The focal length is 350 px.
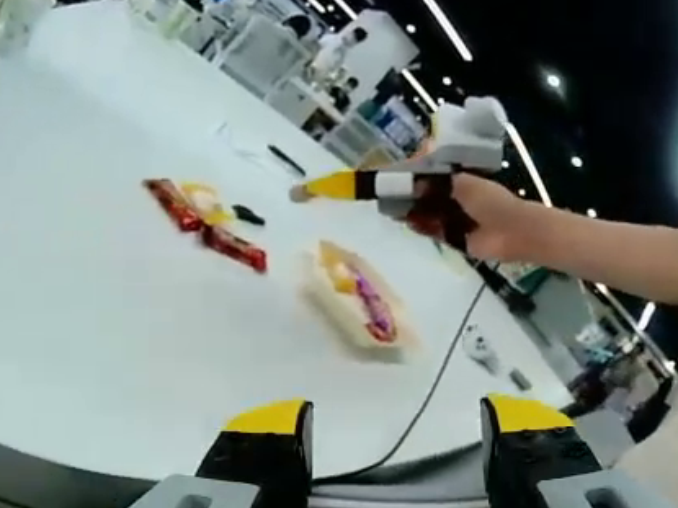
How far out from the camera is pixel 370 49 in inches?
194.22

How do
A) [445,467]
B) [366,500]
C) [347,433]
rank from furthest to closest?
[445,467] → [347,433] → [366,500]

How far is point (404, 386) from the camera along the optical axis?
17.89 inches

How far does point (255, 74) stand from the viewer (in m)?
2.013

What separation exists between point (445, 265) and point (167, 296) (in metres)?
1.303

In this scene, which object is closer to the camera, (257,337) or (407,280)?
(257,337)

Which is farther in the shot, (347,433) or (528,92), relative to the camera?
(528,92)

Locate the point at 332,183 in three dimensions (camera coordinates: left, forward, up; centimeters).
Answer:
(0.7, 31.1, 6.3)

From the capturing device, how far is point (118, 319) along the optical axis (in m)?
0.220

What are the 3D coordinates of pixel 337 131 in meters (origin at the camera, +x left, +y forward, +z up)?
(0.037, 3.209, 1.175)

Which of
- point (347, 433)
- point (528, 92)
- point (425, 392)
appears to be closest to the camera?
point (347, 433)

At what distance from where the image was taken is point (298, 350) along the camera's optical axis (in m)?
0.358

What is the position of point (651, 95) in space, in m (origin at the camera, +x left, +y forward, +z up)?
(-2.701, 1.880, 1.404)

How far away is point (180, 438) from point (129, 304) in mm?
110

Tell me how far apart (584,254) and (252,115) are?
90.0 centimetres

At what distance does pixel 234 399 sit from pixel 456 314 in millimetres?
832

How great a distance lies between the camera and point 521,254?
0.945 ft

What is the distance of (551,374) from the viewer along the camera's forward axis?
4.727 feet

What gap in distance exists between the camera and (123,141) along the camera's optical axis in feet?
1.198

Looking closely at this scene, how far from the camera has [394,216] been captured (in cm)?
32.7

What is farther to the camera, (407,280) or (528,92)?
(528,92)

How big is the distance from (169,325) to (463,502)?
0.817ft
